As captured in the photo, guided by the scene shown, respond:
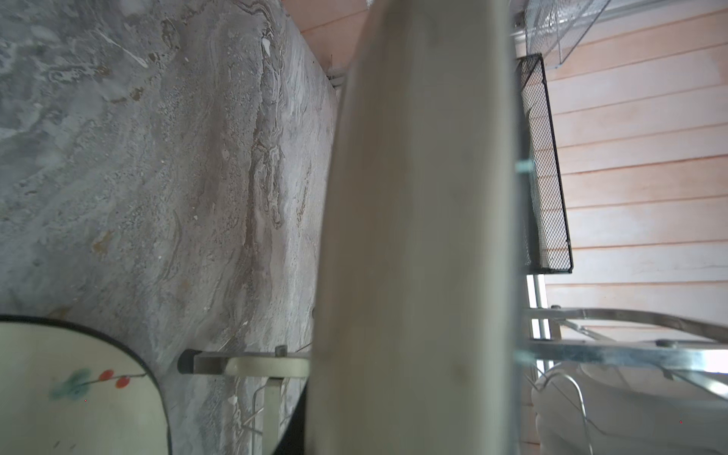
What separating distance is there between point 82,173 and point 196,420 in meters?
0.182

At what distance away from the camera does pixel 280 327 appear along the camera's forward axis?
314 millimetres

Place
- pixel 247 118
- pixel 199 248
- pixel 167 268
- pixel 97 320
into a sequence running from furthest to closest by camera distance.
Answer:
pixel 247 118, pixel 199 248, pixel 167 268, pixel 97 320

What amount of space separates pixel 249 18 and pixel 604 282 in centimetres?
72.7

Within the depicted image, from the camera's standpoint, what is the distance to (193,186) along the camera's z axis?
0.213m

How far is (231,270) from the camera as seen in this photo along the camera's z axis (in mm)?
246

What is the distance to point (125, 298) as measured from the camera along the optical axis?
15.9 cm

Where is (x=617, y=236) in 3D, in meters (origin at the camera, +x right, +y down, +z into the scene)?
(0.524, 0.023, 0.491)

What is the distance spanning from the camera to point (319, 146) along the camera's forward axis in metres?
0.483

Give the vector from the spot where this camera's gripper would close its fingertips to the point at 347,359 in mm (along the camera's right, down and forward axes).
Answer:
(1, -18, -29)

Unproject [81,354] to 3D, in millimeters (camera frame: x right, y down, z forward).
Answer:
(-128, 60, 123)

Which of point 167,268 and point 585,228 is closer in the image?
point 167,268

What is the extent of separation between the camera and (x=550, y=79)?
0.536 metres

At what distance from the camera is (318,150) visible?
0.476 meters

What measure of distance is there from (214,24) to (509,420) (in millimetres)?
340

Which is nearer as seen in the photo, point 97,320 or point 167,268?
point 97,320

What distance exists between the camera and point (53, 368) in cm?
11.6

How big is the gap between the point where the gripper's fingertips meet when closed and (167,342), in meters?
0.156

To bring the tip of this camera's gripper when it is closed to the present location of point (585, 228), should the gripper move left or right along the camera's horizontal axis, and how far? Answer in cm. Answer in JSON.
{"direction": "right", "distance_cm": 47.8}

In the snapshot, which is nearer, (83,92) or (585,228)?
(83,92)

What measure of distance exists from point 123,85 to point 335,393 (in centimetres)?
21.7

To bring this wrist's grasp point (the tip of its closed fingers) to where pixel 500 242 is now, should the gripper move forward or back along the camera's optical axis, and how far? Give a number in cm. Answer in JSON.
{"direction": "back", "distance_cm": 2.5}

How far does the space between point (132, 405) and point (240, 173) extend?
192mm

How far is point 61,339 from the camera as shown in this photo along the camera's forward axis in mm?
116

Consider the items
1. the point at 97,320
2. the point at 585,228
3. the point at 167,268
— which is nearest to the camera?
the point at 97,320

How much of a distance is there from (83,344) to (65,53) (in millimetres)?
147

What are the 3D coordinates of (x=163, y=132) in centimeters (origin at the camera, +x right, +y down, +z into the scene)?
(-13.7, -6.4, 19.2)
